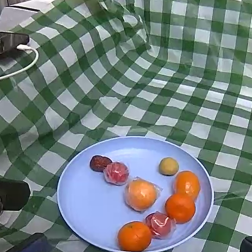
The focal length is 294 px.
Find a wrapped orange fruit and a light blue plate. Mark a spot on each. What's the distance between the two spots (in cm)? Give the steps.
Wrapped orange fruit: pixel (141, 195), depth ≈ 35.8 cm
Light blue plate: pixel (85, 216), depth ≈ 36.1 cm
Difference in the image plane ≈ 7.5 cm
Depth difference = 36.1 - 35.8 = 0.3 cm
Straight-line distance = sqrt(difference in the image plane^2 + depth difference^2) = sqrt(7.5^2 + 0.3^2) = 7.5 cm
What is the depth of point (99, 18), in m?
0.56
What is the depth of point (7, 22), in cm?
47.3
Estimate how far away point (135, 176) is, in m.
0.42
